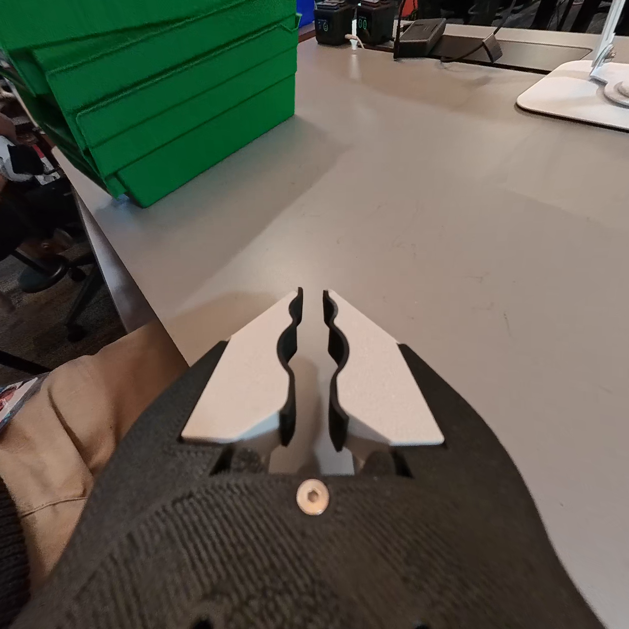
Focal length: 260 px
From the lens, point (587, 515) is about 122 mm away.
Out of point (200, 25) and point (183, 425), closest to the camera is point (183, 425).
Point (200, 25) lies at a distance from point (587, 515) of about 441 mm.
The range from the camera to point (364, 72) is 456 mm.
